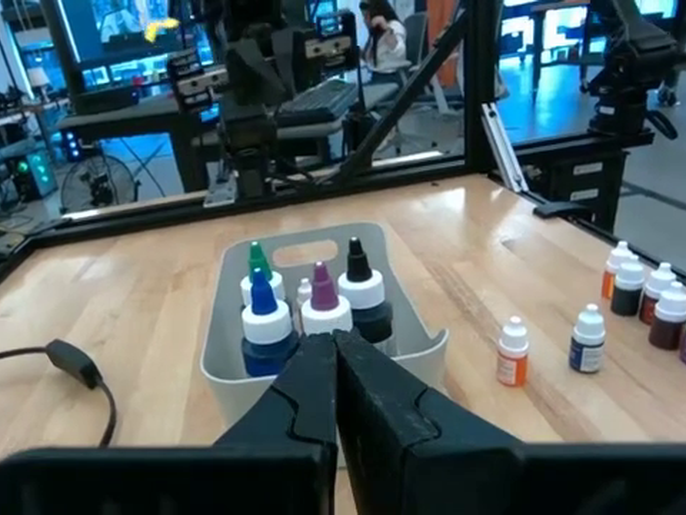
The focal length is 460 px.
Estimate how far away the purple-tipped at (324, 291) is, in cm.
24.9
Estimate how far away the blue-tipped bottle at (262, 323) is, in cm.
26.3
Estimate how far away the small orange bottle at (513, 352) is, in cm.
32.0
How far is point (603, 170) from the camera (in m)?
0.741
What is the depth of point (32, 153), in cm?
394.8
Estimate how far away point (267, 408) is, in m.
0.068
